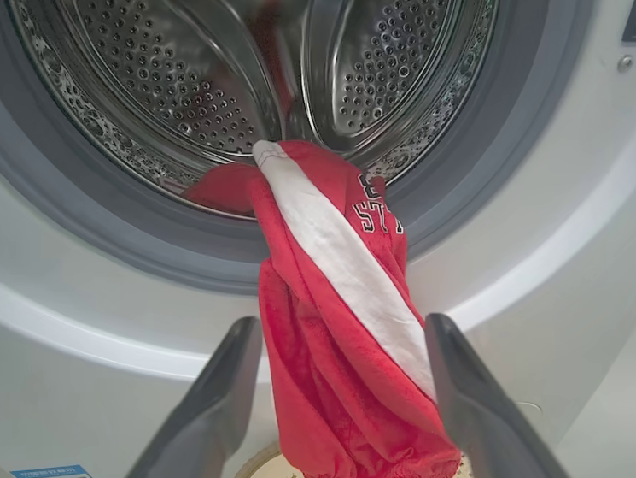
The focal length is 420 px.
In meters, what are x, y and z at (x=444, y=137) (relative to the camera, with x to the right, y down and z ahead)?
(0.079, -0.063, 0.261)

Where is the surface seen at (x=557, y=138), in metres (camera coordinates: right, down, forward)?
(0.137, -0.058, 0.236)

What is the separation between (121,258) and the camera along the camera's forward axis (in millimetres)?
271

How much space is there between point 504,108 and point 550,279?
0.433 feet

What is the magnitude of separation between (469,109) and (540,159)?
0.052 metres

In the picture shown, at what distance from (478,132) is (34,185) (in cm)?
25.2

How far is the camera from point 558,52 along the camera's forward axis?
20.7cm

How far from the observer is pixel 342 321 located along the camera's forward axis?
0.214 metres

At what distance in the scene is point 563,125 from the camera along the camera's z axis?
232 millimetres

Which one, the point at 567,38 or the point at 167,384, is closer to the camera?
the point at 567,38

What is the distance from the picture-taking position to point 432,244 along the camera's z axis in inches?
11.02

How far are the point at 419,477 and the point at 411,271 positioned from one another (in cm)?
14.9

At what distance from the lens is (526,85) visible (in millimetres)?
217

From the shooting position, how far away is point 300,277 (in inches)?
8.78

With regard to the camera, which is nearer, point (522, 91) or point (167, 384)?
point (522, 91)

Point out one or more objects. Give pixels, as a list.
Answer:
- hanging garment [344, 339]

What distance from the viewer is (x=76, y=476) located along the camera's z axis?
0.366 metres

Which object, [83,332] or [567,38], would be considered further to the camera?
[83,332]
